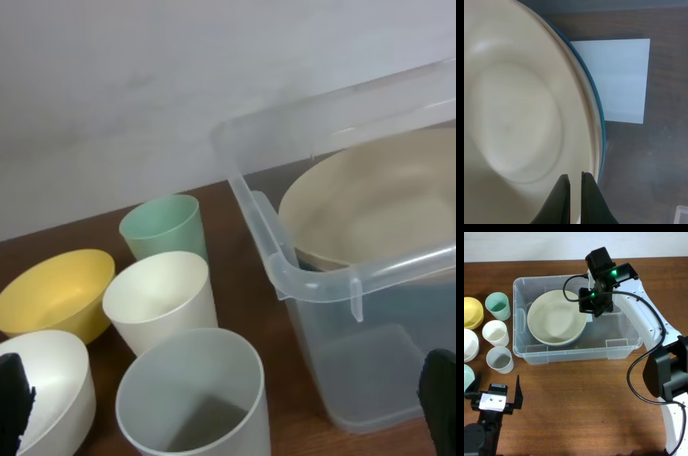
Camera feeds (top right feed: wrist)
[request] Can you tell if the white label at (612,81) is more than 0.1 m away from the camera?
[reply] Yes
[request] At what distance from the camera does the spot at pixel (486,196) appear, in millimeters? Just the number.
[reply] 206
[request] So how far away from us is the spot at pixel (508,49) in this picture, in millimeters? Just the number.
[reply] 182
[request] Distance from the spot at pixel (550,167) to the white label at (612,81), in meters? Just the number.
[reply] 0.103
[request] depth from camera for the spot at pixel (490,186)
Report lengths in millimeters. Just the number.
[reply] 212
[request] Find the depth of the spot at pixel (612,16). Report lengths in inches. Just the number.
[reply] 6.7
